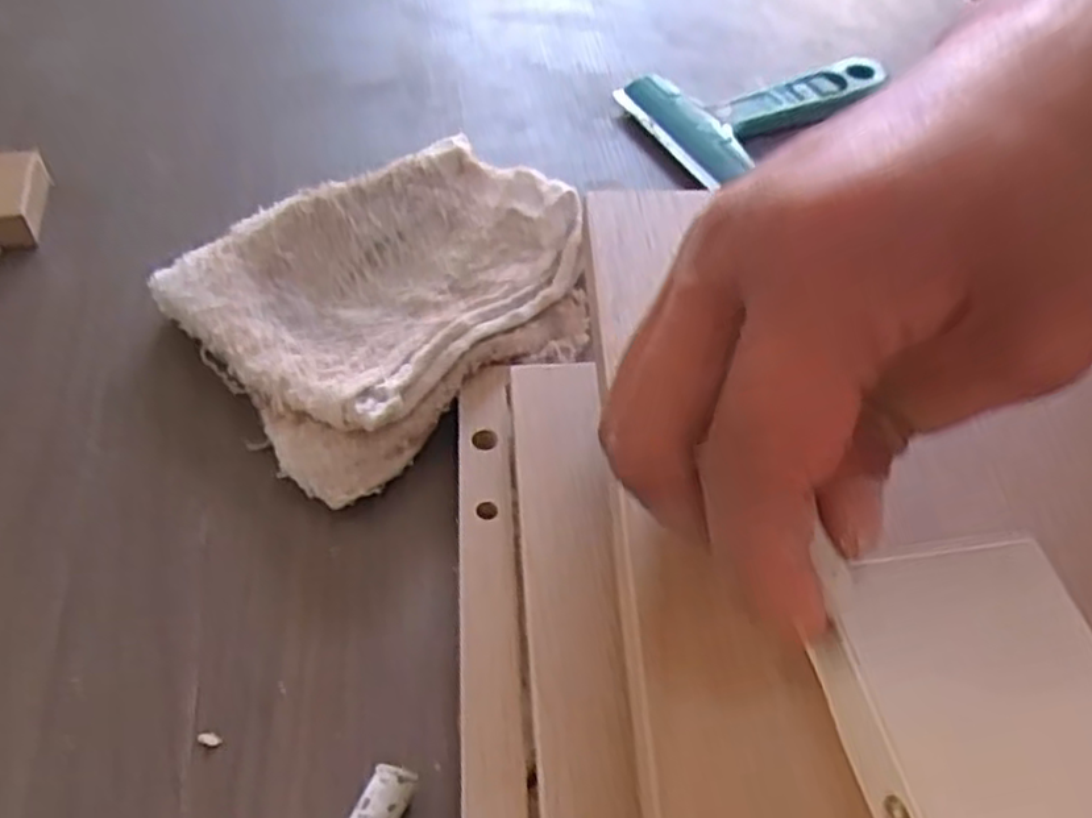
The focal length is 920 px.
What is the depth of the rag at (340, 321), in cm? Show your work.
Edge pixels: (250, 403), (574, 187)
True span ≈ 16.2 cm
Span in the image = √((574 − 250)² + (403 − 187)²) = 389 px
Distance from the camera = focal length × true span / span in the image = 920 × 16.2 / 389 = 38.3 cm
